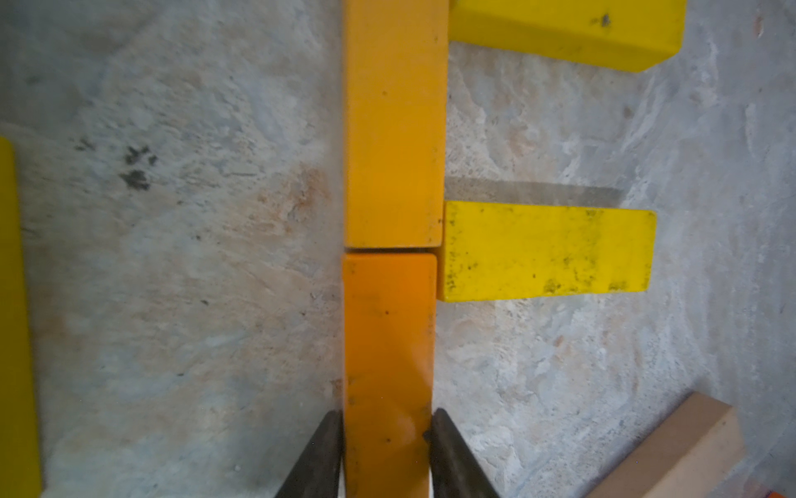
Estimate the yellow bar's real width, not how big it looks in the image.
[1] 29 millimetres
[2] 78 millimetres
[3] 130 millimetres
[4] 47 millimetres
[1]
